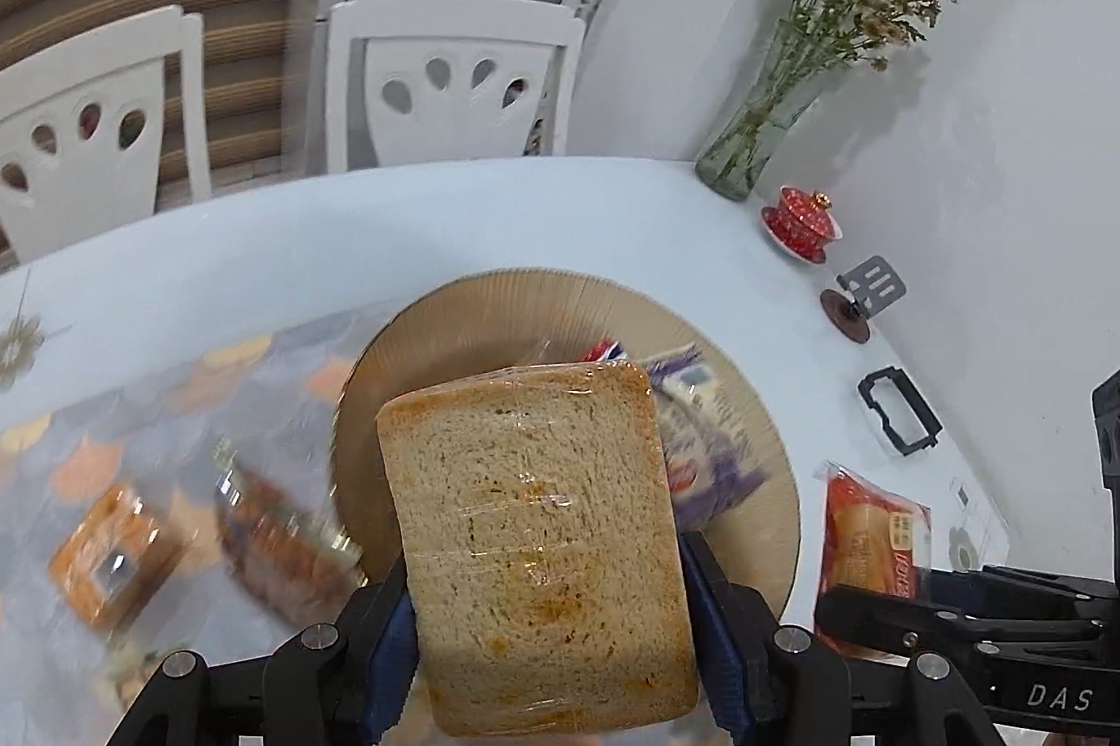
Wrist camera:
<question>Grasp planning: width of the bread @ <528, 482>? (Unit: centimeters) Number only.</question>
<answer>5.1</answer>
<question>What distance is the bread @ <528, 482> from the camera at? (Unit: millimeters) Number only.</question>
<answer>91</answer>
